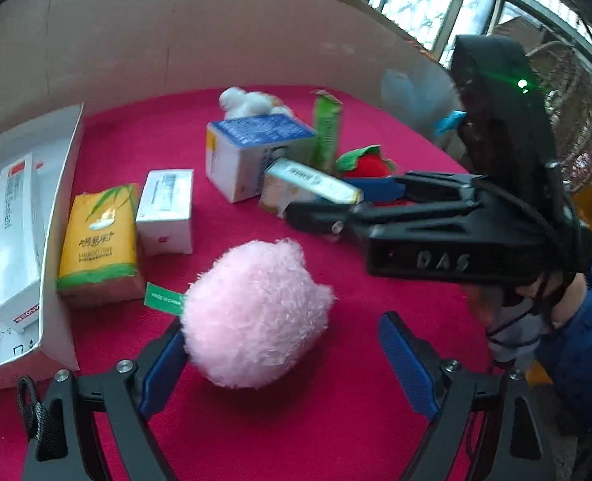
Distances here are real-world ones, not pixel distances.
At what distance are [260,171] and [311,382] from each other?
0.148 meters

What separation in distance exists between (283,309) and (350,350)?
68 mm

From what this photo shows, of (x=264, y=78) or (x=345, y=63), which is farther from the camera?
(x=345, y=63)

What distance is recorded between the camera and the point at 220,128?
16.9cm

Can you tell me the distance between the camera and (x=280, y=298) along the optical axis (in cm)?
9.6

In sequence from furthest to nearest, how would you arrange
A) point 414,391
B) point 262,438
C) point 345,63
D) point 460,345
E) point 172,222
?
point 345,63, point 460,345, point 172,222, point 262,438, point 414,391

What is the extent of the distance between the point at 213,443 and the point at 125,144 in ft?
0.928

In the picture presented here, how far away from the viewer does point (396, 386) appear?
0.126 meters

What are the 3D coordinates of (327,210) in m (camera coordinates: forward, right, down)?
(0.135, 0.017, -0.016)

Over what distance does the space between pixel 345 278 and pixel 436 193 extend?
87mm

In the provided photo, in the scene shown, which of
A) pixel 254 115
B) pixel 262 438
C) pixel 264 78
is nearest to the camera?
pixel 262 438

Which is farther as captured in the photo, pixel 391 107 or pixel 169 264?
pixel 391 107

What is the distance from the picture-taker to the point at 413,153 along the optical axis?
385mm

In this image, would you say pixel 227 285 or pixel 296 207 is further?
pixel 296 207

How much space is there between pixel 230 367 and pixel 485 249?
4.10 inches

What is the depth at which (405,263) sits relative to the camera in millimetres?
90

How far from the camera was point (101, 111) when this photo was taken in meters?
0.257

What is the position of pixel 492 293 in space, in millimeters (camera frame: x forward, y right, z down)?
(111, 116, 30)

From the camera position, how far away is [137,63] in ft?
0.812

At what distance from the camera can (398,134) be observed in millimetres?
437

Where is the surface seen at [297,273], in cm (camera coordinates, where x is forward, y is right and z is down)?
(10.7, 0.1, 1.4)

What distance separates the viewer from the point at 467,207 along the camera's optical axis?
96 millimetres

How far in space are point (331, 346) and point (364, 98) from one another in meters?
0.797
